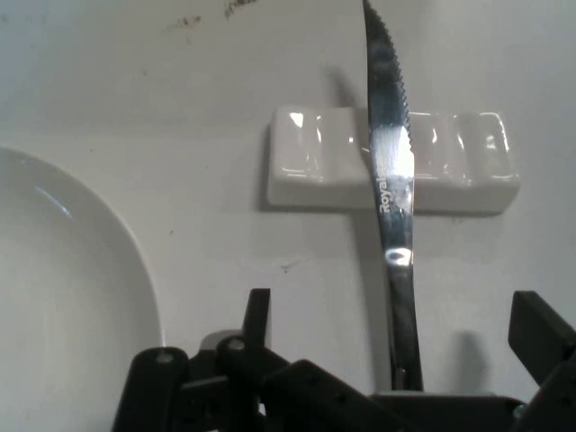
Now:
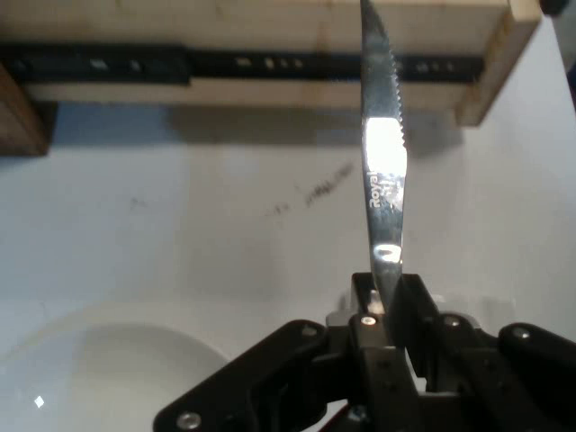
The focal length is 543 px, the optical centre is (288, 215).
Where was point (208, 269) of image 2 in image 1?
[86, 96]
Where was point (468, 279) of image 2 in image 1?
[440, 102]
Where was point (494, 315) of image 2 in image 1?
[473, 136]
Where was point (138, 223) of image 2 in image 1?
out of view
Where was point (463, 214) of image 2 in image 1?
[434, 24]
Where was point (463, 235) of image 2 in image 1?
[435, 49]
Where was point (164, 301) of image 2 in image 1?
[22, 136]
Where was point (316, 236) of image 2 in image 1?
[236, 54]
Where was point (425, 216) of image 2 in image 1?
hidden
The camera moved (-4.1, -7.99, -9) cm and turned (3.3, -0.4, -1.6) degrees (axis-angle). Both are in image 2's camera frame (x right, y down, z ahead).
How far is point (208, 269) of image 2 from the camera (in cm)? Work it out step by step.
Match in image 1: (86, 96)
Lens distortion: small
Corrected for the turn = (86, 96) rotated by (-3.3, 0.4, 1.6) degrees = (95, 123)
Parallax in y = 123 - 269 = -146 px
Pixels from centre = 123 - 215 = -92 px
Depth = (focal length · move down - pixels from centre · move ahead) / parallax = (543 · (-7.99) - (-92) · (-9)) / (-146) = (-4338.57 - 828) / (-146) = -5166.57 / (-146) = 35.4 cm
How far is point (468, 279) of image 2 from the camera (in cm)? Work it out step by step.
Match in image 1: (440, 102)
Lens distortion: small
Corrected for the turn = (440, 102) rotated by (-3.3, 0.4, 1.6) degrees = (445, 138)
Parallax in y = 138 - 279 = -141 px
Pixels from centre = 138 - 215 = -77 px
Depth = (focal length · move down - pixels from centre · move ahead) / parallax = (543 · (-7.99) - (-77) · (-9)) / (-141) = (-4338.57 - 693) / (-141) = -5031.57 / (-141) = 35.7 cm
